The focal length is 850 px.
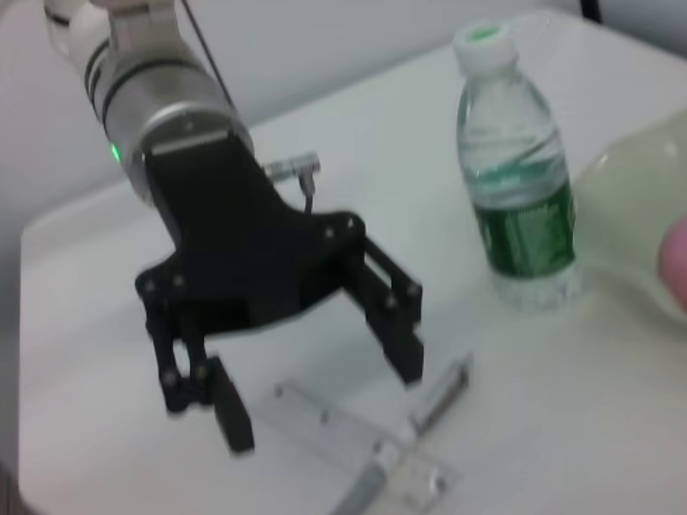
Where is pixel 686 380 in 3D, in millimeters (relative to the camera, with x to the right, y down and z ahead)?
(178, 64, 438)

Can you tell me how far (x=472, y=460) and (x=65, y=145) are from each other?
22.43 inches

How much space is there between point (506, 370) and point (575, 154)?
0.234 meters

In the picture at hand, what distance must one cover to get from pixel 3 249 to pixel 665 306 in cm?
67.9

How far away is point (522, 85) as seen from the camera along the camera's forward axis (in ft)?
1.492

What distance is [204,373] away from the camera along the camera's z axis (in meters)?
0.313

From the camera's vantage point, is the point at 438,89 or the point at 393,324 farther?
the point at 438,89

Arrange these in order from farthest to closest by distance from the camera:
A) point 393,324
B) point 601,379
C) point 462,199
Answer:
1. point 462,199
2. point 601,379
3. point 393,324

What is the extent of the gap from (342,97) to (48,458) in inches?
18.35

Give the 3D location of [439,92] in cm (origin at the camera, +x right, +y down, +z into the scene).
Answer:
(9.2, -15.9, 81.1)

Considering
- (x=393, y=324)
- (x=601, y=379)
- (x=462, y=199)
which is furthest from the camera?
(x=462, y=199)

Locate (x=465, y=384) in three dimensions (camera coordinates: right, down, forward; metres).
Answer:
(0.069, 0.073, 0.484)

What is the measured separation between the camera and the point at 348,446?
47.5cm

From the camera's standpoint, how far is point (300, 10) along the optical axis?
0.849m

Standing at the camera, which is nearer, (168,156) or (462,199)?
(168,156)

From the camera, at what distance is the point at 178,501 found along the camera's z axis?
1.590 feet

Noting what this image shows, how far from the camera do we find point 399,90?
2.761 feet

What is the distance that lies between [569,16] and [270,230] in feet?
2.084

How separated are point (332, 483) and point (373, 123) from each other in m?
0.422

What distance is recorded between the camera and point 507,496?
1.366 feet

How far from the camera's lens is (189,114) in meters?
0.383

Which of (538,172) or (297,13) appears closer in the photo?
(538,172)

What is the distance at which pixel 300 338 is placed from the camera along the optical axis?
56.8 cm
